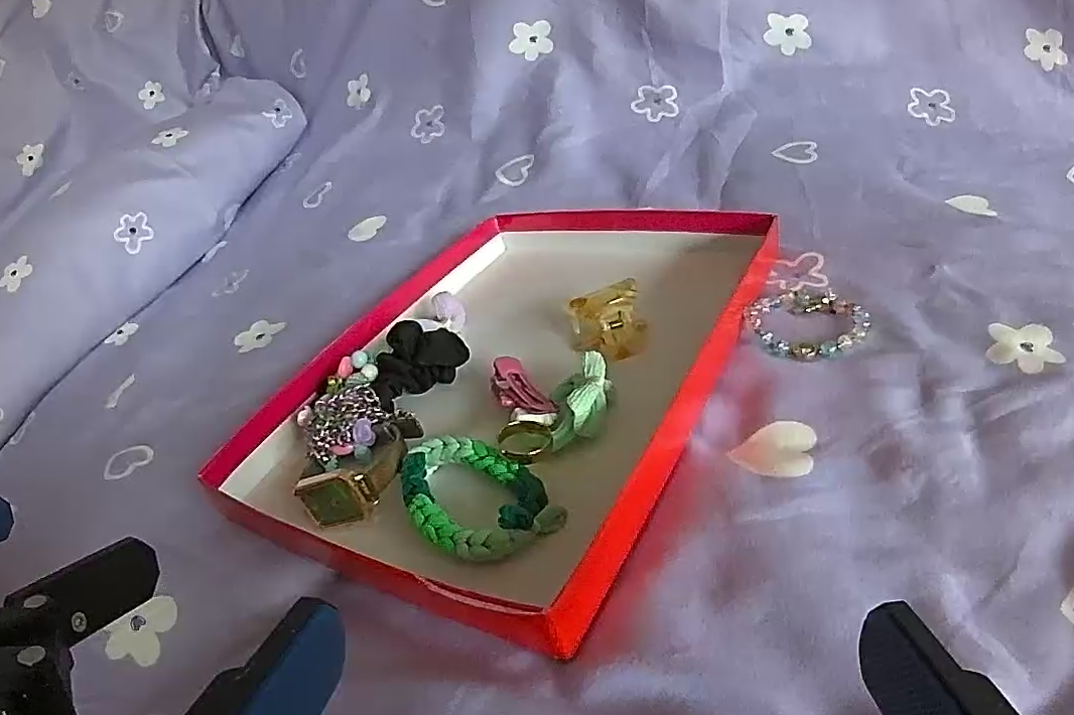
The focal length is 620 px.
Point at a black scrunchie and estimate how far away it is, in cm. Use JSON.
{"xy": [419, 358], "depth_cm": 29.3}
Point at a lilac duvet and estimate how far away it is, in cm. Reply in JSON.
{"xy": [89, 203], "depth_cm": 45.0}
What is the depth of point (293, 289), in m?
0.46
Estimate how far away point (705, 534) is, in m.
0.20
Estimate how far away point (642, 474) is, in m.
0.20
